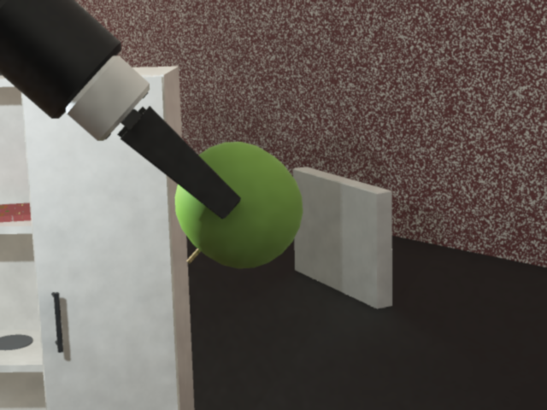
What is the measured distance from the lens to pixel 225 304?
3517mm

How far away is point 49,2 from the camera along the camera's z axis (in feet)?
1.79

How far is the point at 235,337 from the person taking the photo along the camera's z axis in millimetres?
3177

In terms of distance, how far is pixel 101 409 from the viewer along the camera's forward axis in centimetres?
203.4

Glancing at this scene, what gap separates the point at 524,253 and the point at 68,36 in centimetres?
357.6

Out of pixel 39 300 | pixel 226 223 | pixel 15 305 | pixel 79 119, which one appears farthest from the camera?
pixel 15 305

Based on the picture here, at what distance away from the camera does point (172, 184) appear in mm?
2061

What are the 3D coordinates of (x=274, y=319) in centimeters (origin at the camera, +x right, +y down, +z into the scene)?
(0.4, 38.2, 334.8)

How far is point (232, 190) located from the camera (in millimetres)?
550

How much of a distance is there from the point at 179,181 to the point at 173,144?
0.02 metres

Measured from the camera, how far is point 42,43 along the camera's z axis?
54.0 cm

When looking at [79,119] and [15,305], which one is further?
[15,305]

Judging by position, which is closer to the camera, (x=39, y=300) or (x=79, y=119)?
(x=79, y=119)

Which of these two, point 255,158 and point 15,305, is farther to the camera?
point 15,305

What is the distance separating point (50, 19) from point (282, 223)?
6.70 inches

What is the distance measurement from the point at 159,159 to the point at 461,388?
7.636 ft

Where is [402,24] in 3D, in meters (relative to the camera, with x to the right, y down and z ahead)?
(0.543, -0.758, 4.197)

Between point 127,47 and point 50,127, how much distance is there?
153.04 inches

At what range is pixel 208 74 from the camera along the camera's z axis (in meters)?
5.19

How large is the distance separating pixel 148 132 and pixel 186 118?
192.36 inches

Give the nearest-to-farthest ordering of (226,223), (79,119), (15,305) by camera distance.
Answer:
(79,119) < (226,223) < (15,305)

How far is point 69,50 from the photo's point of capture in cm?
54.4

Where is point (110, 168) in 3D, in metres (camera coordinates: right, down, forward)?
(-0.317, -0.071, 1.950)
